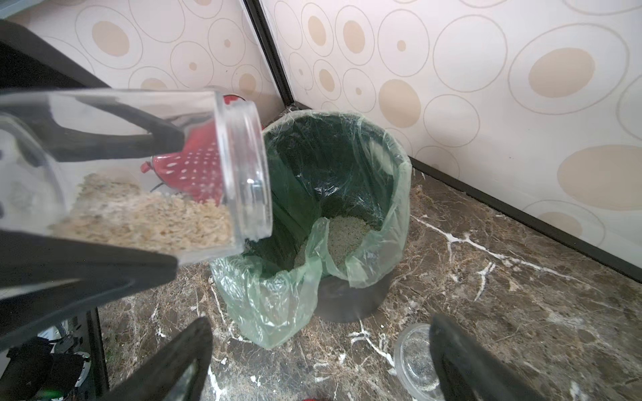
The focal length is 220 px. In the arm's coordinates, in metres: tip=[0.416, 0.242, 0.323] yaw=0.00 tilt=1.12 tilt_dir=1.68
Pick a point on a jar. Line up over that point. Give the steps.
Jar: pixel (130, 169)
Where the gripper would land: (366, 366)
Error right in the image: about -0.061 m
Error up in the image: about 0.042 m
Image right, in the arm's axes = (cos(yaw), sin(yaw)) = (cos(0.00), sin(0.00)) = (1.000, 0.000)
Image up, in the arm's axes = (-sin(yaw), cos(yaw)) = (0.000, 1.000)
Move = error right * image right + error up * image up = -0.061 * (1.000, 0.000) + 0.042 * (0.000, 1.000) = (-0.061, 0.042) m
New position = tip + move = (0.416, 0.242) + (-0.061, 0.042) = (0.355, 0.284) m
Distance to move = sqrt((-0.061)^2 + 0.042^2) = 0.074 m
Lined up already (within 0.02 m)? 0.074 >= 0.02, so no
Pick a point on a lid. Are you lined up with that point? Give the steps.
Lid: pixel (413, 361)
Where the gripper would land: (366, 366)
Error right in the image: about 0.067 m
Error up in the image: about 0.005 m
Image right, in the arm's axes = (cos(yaw), sin(yaw)) = (cos(0.00), sin(0.00)) = (1.000, 0.000)
Image up, in the arm's axes = (-sin(yaw), cos(yaw)) = (0.000, 1.000)
Move = error right * image right + error up * image up = 0.067 * (1.000, 0.000) + 0.005 * (0.000, 1.000) = (0.067, 0.005) m
New position = tip + move = (0.416, 0.242) + (0.067, 0.005) = (0.483, 0.247) m
Distance to move = sqrt(0.067^2 + 0.005^2) = 0.067 m
Lined up (within 0.02 m)? 0.067 >= 0.02, so no
